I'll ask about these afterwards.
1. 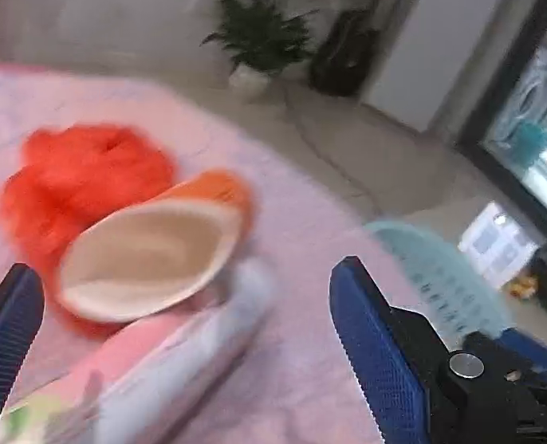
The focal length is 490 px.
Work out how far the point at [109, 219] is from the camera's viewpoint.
223 millimeters
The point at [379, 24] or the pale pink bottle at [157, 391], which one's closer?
the pale pink bottle at [157, 391]
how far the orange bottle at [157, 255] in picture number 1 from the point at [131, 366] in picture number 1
62 millimeters
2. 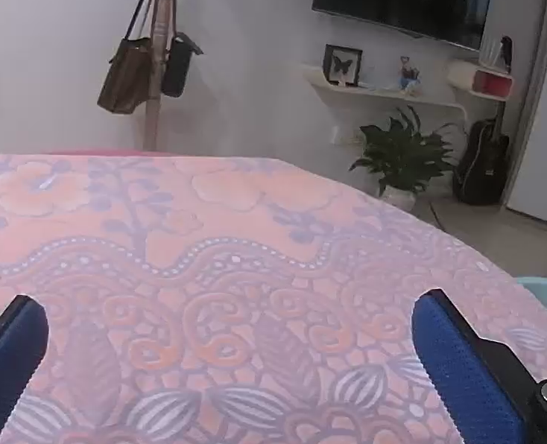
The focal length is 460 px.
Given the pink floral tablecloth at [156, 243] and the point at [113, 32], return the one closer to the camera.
the pink floral tablecloth at [156, 243]
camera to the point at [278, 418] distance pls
197 millimeters
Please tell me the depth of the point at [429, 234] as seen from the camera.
385 millimeters
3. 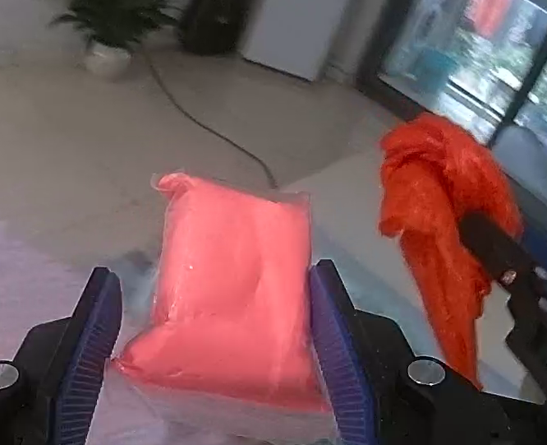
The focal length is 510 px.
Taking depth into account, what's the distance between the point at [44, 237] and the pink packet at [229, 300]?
1275 millimeters
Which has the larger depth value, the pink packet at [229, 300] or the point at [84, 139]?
the point at [84, 139]
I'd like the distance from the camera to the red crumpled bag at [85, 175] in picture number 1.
254 millimeters
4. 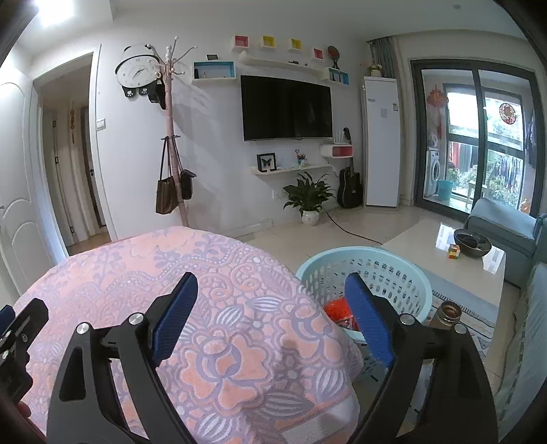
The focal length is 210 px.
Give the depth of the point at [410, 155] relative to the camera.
2291 millimeters
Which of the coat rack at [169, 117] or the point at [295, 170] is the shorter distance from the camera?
the coat rack at [169, 117]
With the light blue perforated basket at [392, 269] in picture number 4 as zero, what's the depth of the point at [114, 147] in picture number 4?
820 millimeters
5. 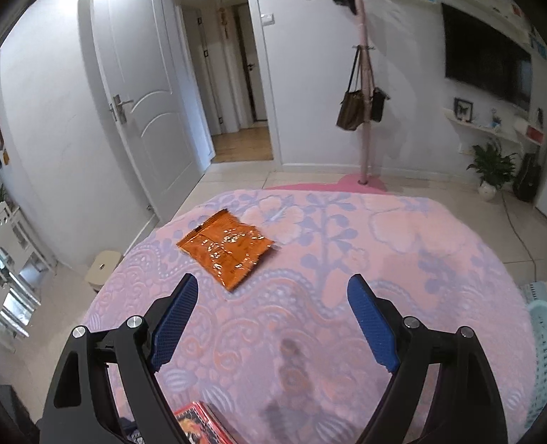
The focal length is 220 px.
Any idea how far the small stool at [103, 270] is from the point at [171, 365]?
1097 millimeters
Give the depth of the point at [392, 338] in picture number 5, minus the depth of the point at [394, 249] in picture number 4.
-831 millimeters
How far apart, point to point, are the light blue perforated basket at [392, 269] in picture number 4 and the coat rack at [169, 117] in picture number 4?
1534 millimeters
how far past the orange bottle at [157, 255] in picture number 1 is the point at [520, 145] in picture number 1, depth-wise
3263 millimeters
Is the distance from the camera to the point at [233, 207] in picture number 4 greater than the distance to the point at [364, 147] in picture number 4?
no
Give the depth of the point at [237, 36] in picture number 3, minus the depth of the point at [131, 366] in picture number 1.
2456 millimeters
